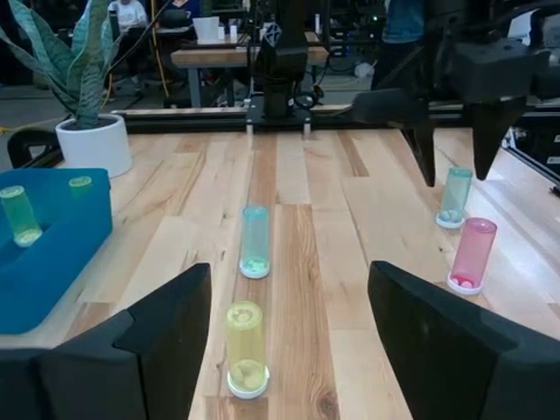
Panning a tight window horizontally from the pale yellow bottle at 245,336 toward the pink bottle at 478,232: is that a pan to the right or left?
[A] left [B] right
[B] right
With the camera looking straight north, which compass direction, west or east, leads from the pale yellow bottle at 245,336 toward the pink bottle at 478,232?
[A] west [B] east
[B] east
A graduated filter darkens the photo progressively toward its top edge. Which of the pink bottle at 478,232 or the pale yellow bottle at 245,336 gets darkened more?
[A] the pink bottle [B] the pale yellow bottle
[A] the pink bottle
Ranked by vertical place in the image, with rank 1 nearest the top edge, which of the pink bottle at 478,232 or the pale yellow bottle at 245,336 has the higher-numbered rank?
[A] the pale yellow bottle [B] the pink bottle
[A] the pale yellow bottle
